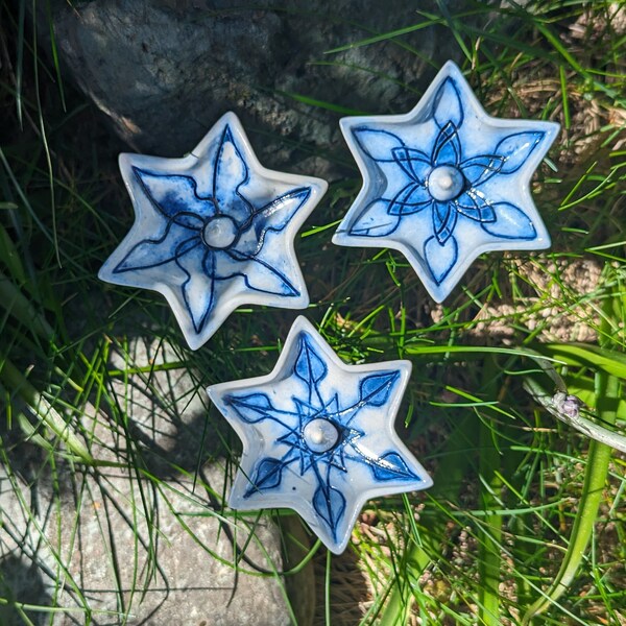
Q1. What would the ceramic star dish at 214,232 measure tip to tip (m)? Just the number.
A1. 0.090

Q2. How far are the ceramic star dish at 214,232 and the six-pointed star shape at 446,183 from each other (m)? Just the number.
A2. 0.091

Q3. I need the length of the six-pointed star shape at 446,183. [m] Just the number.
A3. 0.095

